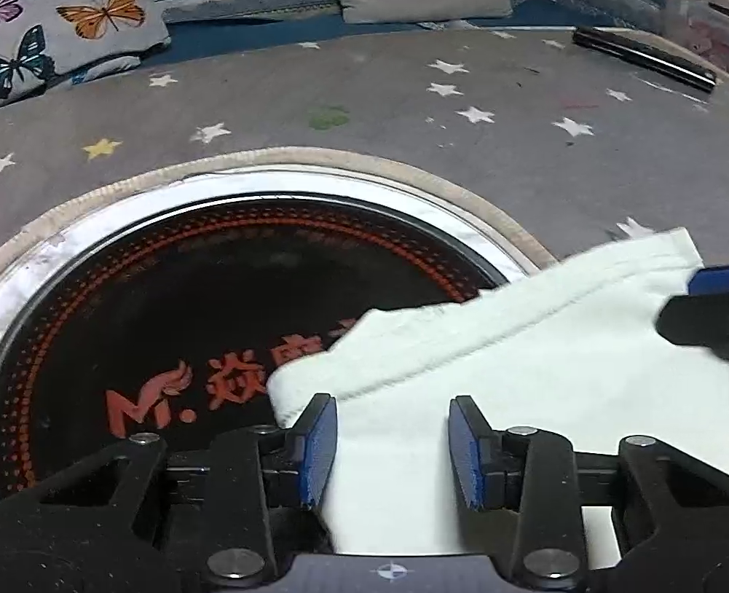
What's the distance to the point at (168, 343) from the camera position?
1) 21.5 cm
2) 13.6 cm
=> 1)
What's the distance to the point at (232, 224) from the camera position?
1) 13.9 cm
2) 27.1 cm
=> 2)
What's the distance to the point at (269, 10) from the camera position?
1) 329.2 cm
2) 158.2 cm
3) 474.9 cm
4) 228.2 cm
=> 2)
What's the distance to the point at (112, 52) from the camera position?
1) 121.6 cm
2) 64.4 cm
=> 1)
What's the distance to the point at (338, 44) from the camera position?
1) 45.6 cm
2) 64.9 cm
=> 1)
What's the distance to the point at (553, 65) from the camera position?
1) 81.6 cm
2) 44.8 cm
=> 2)
